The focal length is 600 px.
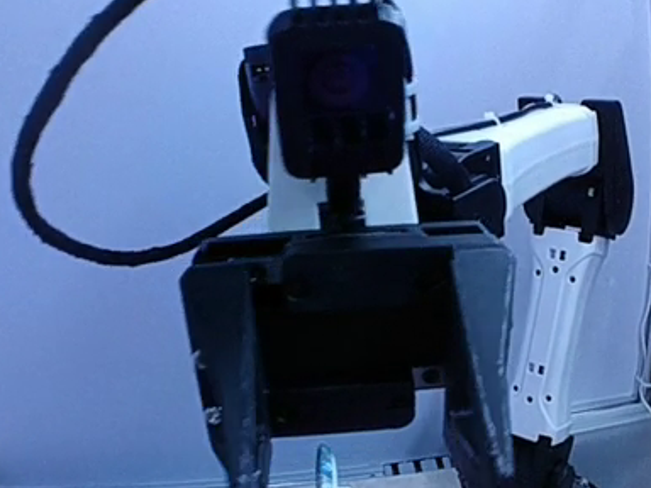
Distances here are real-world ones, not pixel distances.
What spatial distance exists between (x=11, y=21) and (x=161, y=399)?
51.2cm

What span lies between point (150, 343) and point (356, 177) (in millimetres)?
601

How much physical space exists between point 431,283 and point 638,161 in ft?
2.00

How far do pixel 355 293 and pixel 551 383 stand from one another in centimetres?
37.4

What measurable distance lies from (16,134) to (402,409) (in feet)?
2.05

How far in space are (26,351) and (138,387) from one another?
0.538 ft

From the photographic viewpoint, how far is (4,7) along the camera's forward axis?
1.949 ft

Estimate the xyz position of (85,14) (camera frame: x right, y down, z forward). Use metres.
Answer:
(-0.265, -0.261, 0.603)

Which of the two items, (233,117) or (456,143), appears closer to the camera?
(456,143)

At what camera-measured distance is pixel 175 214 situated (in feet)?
2.22

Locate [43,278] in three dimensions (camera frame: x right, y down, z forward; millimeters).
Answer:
(-355, 38, 698)

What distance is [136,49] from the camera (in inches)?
24.33

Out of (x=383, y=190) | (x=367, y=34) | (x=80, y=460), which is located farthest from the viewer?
(x=80, y=460)

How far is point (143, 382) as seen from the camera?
74.3 cm

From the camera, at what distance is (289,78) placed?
0.510 feet

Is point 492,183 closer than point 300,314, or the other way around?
point 300,314

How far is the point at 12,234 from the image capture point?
0.68m

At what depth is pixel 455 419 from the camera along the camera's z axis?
14.4cm

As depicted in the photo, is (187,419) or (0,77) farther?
(187,419)

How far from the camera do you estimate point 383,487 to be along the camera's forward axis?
2.245 ft

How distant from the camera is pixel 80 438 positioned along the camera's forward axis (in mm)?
771

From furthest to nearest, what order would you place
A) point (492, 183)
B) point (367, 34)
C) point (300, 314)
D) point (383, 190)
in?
1. point (492, 183)
2. point (383, 190)
3. point (300, 314)
4. point (367, 34)

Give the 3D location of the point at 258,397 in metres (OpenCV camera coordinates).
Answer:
(-0.017, 0.040, 0.152)
